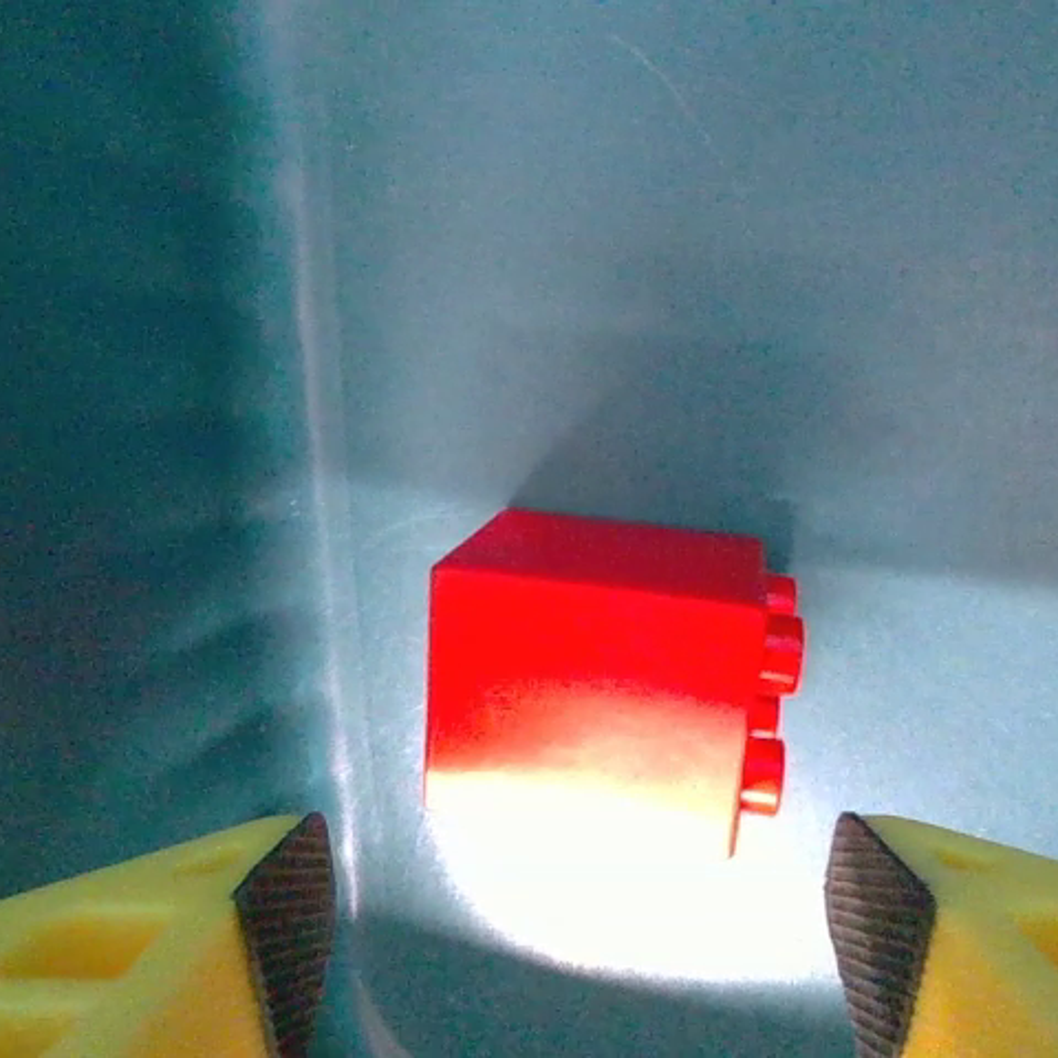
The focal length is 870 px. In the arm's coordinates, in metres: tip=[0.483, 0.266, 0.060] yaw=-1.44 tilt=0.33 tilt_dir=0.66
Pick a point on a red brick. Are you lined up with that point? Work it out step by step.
Red brick: at (598, 706)
Going straight down, the gripper lands at: (595, 811)
Offset right in the picture: about 0.001 m
Offset up in the picture: about 0.014 m
Picture right, in the arm's axes = (cos(yaw), sin(yaw)) = (cos(-1.44), sin(-1.44)) = (0.130, -0.991)
Picture up, in the arm's axes = (-sin(yaw), cos(yaw)) = (0.991, 0.130)
Move = offset right * picture right + offset up * picture up = 0.001 * (0.130, -0.991) + 0.014 * (0.991, 0.130) = (0.014, 0.001) m
Target = tip + move = (0.483, 0.266) + (0.014, 0.001) = (0.497, 0.267) m
Distance to move = sqrt(0.014^2 + 0.001^2) = 0.014 m
Lined up (within 0.02 m)? 0.014 < 0.02, so yes
